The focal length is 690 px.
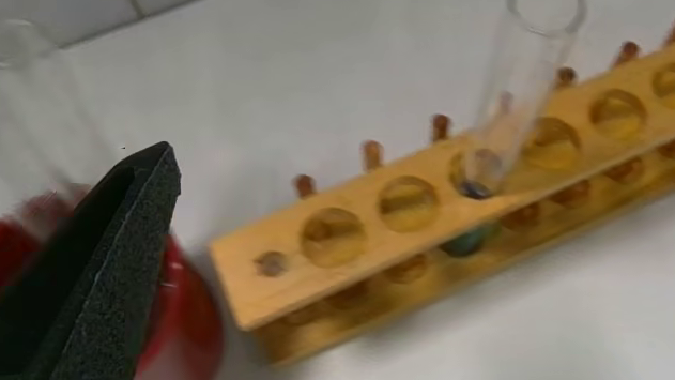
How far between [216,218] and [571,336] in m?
0.180

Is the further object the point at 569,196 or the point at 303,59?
the point at 303,59

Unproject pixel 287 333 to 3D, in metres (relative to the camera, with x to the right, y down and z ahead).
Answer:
(-0.022, 0.063, 0.309)

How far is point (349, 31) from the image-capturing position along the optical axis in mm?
391

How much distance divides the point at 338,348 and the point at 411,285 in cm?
4.4

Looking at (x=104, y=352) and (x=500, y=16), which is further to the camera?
(x=500, y=16)

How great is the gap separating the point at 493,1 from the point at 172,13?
0.609 ft

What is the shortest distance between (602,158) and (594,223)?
7.8 centimetres

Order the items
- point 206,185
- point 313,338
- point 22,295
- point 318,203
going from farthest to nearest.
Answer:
point 206,185, point 313,338, point 318,203, point 22,295

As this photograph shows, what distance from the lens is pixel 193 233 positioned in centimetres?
34.8

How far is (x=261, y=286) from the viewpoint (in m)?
0.242

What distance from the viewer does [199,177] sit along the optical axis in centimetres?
36.1

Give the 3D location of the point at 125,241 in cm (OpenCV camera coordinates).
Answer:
(-2.9, 0.7, 9.8)

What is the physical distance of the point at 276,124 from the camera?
1.213 ft

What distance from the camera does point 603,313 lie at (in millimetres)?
314

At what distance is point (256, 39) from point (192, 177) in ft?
0.295

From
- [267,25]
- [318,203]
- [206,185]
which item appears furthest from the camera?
[267,25]

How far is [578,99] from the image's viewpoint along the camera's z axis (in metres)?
0.262

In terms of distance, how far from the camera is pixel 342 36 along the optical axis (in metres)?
0.389

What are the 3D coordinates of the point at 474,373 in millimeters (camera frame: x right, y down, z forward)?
(63, 83, 309)

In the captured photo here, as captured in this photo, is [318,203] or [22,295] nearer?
[22,295]

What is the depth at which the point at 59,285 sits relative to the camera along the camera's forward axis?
3.53 inches
